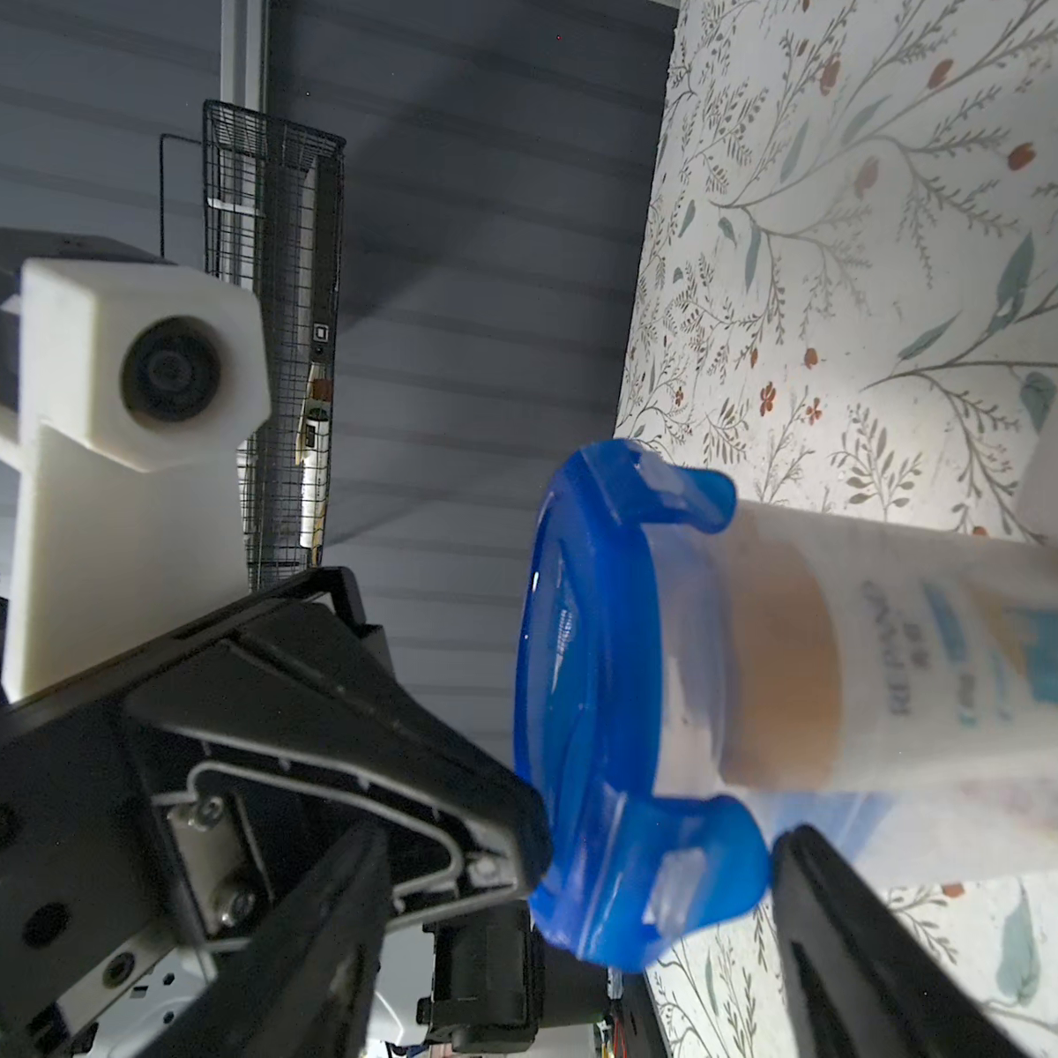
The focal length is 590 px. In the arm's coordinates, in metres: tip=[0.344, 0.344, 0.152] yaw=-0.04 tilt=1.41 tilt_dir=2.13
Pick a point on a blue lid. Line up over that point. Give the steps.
Blue lid: at (635, 839)
Where the gripper would land: (898, 860)
Gap right in the picture ≈ 0.011 m (as if seen from straight overhead; perspective puts the point's pixel left of the landing spot)
Gap up in the picture ≈ 0.002 m
Picture right, in the arm's axes = (cos(yaw), sin(yaw)) = (cos(-0.04), sin(-0.04)) = (0.999, -0.040)
Picture up, in the arm's axes = (-sin(yaw), cos(yaw)) = (0.040, 0.999)
Move = gap right * picture right + gap up * picture up = 0.011 * (0.999, -0.040) + 0.002 * (0.040, 0.999) = (0.011, 0.002) m
New position = tip + move = (0.344, 0.344) + (0.011, 0.002) = (0.355, 0.346) m
Length of the move = sqrt(0.011^2 + 0.002^2) = 0.011 m
Lined up before the move (within 0.02 m)? 0.011 < 0.02, so yes
